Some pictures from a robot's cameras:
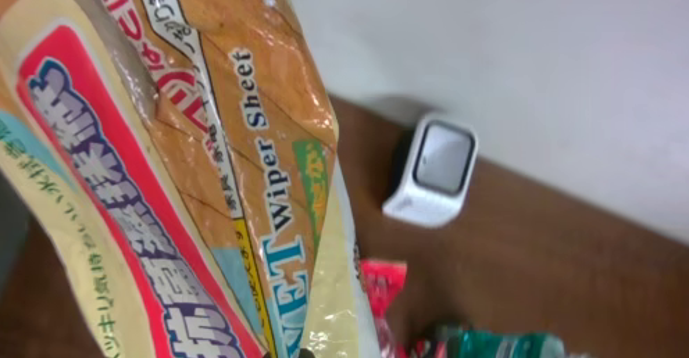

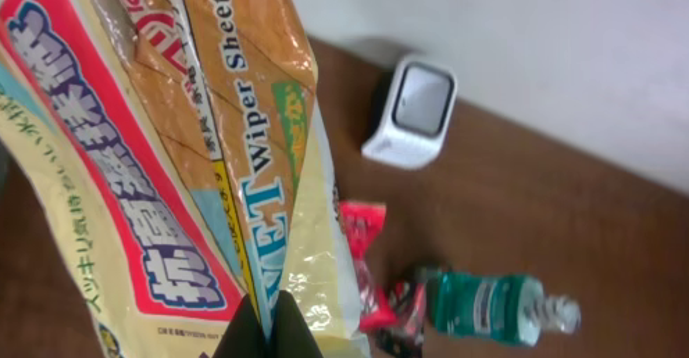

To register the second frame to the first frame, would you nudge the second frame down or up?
Down.
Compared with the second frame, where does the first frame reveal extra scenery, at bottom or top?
Top.
